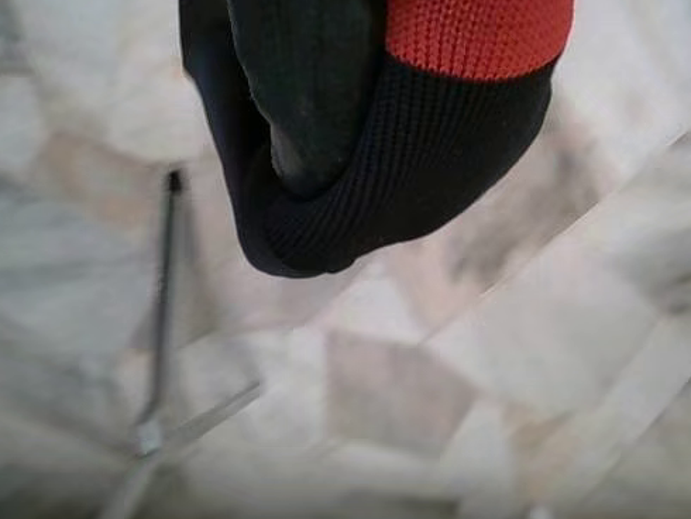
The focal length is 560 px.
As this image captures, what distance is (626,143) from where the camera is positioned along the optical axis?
2.419 ft

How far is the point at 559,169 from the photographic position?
767mm

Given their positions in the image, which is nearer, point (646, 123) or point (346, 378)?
point (646, 123)

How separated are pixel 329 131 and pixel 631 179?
80.9 cm

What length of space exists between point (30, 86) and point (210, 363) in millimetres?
512

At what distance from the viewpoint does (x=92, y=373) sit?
1.03 meters

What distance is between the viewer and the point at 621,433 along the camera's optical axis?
3.243 ft

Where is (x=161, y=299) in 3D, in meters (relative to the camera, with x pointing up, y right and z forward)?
(-0.052, -0.239, 0.741)

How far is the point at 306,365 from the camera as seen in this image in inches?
38.43

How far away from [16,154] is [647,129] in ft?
2.91

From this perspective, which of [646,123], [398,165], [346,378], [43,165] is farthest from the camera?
[346,378]

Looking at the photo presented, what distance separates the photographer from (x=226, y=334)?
95.6 centimetres

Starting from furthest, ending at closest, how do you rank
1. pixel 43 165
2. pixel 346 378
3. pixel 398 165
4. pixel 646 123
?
pixel 346 378, pixel 43 165, pixel 646 123, pixel 398 165

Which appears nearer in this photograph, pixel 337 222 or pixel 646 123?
pixel 337 222

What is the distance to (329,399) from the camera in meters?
1.01

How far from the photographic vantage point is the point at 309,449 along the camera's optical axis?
1079 millimetres

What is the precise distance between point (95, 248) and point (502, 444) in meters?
0.77

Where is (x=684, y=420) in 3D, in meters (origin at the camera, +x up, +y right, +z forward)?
(-0.275, 0.578, 0.964)

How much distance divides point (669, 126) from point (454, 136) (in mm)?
790

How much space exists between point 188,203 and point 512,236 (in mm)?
479

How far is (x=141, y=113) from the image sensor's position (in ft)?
2.58

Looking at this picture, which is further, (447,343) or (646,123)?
(447,343)

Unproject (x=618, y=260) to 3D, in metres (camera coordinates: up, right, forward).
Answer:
(-0.001, 0.402, 0.830)
